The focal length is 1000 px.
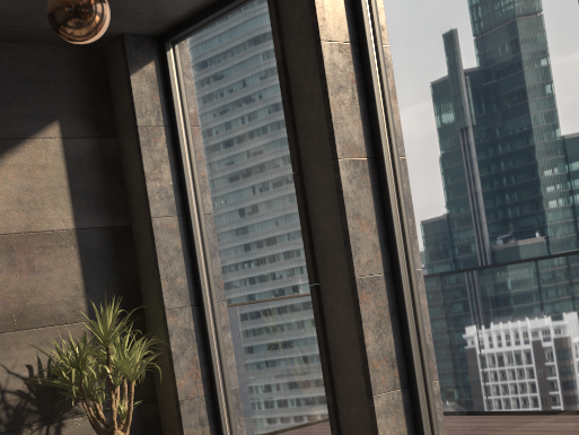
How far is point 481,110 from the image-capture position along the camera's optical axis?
467 centimetres

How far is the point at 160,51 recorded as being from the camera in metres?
6.81

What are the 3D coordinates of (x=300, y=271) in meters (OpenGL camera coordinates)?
(0.07, -0.32, -5.83)

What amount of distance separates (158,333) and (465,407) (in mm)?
2517

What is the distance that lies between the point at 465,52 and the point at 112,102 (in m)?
2.97

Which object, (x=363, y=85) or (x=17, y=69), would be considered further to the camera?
(x=17, y=69)

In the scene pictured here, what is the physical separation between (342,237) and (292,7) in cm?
123

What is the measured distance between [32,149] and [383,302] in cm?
268

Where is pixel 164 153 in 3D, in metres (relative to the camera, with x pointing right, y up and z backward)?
(-0.82, 0.42, -6.70)

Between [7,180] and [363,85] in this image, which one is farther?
[7,180]

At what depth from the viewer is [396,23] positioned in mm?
5088

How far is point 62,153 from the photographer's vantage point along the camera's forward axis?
6.63 metres

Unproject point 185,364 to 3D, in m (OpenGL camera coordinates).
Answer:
(-0.68, -0.96, -6.53)

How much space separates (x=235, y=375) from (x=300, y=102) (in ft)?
6.66

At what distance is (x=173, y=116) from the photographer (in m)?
6.75

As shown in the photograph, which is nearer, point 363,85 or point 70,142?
point 363,85

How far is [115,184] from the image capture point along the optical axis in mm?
6821

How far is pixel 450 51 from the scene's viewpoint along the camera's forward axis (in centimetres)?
481

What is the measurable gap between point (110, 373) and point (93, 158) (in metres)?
1.57

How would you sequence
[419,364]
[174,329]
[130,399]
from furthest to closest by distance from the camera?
1. [174,329]
2. [130,399]
3. [419,364]

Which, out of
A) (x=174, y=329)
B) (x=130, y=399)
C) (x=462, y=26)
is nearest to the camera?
(x=462, y=26)

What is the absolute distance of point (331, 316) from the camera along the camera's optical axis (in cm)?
522

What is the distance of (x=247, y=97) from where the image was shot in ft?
20.1
